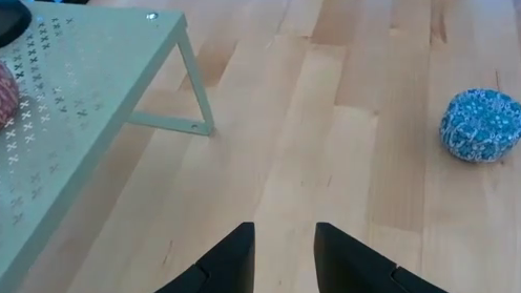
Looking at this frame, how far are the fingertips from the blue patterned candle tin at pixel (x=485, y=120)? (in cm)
28 cm
